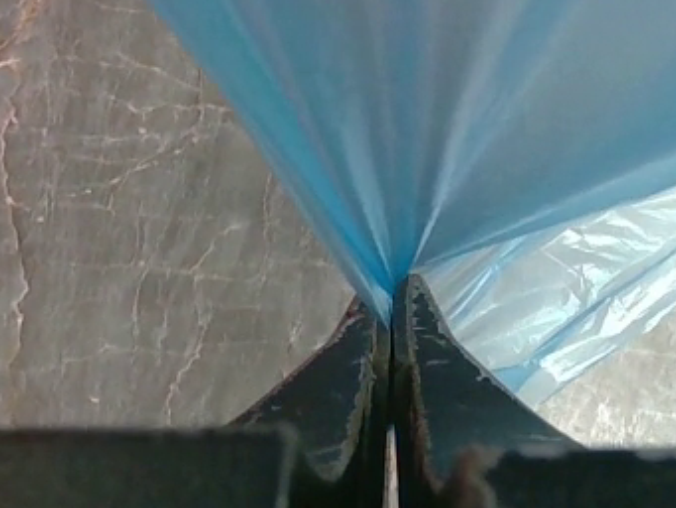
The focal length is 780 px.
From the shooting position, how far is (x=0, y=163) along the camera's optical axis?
222 millimetres

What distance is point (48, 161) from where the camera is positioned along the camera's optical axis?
221 millimetres

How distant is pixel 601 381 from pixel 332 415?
5.70 inches

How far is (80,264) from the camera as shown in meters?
0.220

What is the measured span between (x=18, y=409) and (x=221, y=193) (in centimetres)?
8.0

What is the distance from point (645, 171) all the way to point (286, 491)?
191mm

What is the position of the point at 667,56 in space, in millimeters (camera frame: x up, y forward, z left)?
(54, 202, -90)

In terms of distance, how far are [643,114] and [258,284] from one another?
11.5cm

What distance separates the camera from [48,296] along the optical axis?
221 mm

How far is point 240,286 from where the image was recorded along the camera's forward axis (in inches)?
8.54

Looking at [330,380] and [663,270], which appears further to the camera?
[663,270]

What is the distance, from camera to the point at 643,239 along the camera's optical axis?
207 millimetres

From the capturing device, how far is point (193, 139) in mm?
218

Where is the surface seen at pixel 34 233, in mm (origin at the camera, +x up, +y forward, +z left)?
(6, 221, 83)

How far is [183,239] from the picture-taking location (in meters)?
0.218

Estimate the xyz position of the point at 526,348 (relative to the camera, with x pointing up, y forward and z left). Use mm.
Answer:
(-25, 210, -51)

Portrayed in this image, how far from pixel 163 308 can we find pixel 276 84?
0.225 ft

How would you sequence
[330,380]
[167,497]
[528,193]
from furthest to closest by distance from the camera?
[528,193], [330,380], [167,497]

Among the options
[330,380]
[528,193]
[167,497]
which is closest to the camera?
[167,497]

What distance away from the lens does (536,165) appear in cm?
20.2

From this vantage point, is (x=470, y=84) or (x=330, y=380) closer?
(x=330, y=380)

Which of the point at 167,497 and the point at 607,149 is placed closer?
the point at 167,497

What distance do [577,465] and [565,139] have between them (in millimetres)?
182
